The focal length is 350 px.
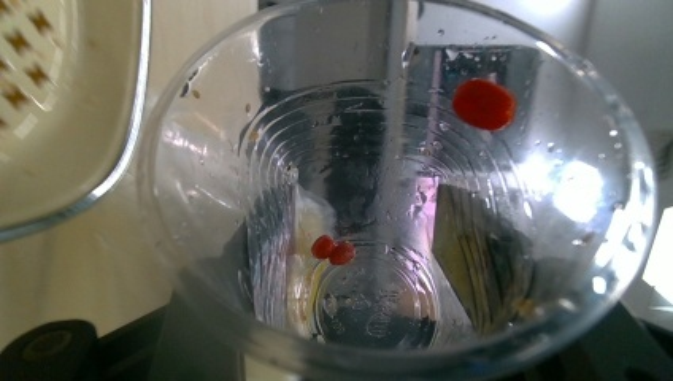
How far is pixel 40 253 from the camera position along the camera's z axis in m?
0.23

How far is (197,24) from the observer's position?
36.0 centimetres

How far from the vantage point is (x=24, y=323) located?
223 mm

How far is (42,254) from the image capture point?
8.99 inches

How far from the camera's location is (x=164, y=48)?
0.32 m

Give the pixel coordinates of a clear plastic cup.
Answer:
(397, 197)

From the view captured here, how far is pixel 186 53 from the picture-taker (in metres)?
0.35

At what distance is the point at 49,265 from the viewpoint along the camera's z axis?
0.764 ft
